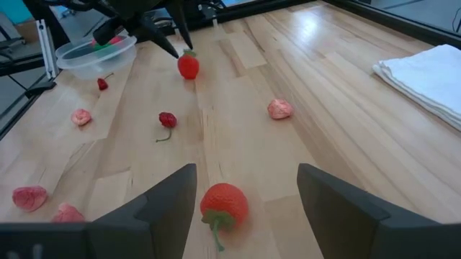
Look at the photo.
### Is it correct to say that the red fruit near 188,62 sits nearer to the camera than the strawberry near 225,202?
No

### If you moved straight from the lens to each object at the same pace, which trip, to the strawberry near 225,202 or the red fruit near 188,62, would be slower?
The red fruit

### Which side of the red fruit near 188,62 is its near side to the gripper, right or left, as the camera sees it?
Right

### Measuring distance in pixels from the image's bottom edge, which of the strawberry near 225,202 or the red fruit near 188,62 is farther?
The red fruit

